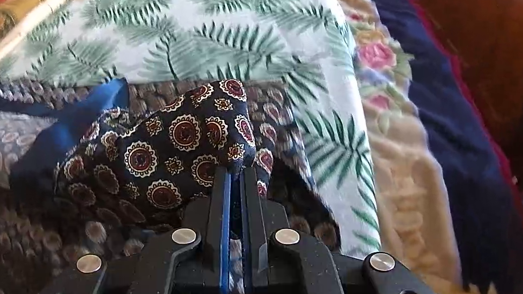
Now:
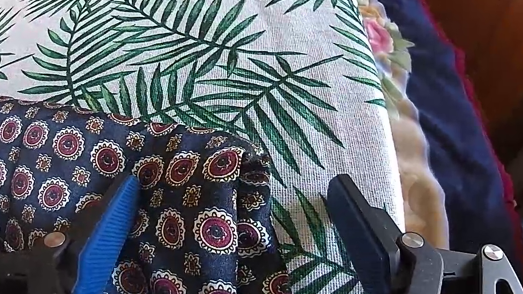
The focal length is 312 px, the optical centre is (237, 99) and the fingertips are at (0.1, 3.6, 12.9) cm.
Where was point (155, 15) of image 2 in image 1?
[220, 39]
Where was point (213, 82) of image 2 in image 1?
[260, 71]
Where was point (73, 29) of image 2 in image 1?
[167, 49]
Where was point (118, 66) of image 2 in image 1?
[204, 67]
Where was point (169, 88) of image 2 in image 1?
[236, 75]
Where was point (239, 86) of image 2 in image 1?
[274, 72]
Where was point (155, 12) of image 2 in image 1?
[219, 38]
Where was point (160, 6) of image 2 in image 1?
[222, 34]
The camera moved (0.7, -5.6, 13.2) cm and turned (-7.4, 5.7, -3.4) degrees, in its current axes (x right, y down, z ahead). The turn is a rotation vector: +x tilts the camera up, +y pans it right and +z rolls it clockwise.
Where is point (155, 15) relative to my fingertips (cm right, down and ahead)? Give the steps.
Same point in image 1: (220, 39)
Lens distortion: too large to triangulate
Depth by eye ~ 19.5 cm
Right of the camera ~ -5.3 cm
Down from the camera ~ -5.5 cm
From the fingertips = (right, down, depth) - fingertips = (-5.3, -5.5, 19.5) - (0.1, 3.6, 12.9) = (-5.4, -9.1, 6.6) cm
If I closed now, would that point be between the fingertips? no
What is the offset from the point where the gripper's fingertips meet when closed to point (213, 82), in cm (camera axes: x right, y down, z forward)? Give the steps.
Same point in image 1: (260, 71)
Lens distortion: small
With the camera's turn undone = (260, 71) rotated by (7.4, -5.7, 3.4) degrees = (232, 30)
Shift in y = 30 - 82 = -52 px
Pixels from centre = 30 - 99 = -69 px
Depth = (focal length * move down - pixels from centre * move ahead) / shift = (312 * (-5.6) - (-69) * 13.2) / (-52) = (-1747.2 - (-910.8)) / (-52) = -836.4 / (-52) = 16.1 cm
Right of the camera = (x - centre x) * depth / focal length = (213 - 237) * 16.1 / 312 = -1.2 cm
Down from the camera = (y - centre y) * depth / focal length = (82 - 99) * 16.1 / 312 = -0.9 cm
From the fingertips = (right, down, depth) - fingertips = (-1.2, -0.9, 16.1) - (0.1, 3.6, 12.9) = (-1.3, -4.5, 3.2) cm
If I closed now, would that point be between the fingertips? no
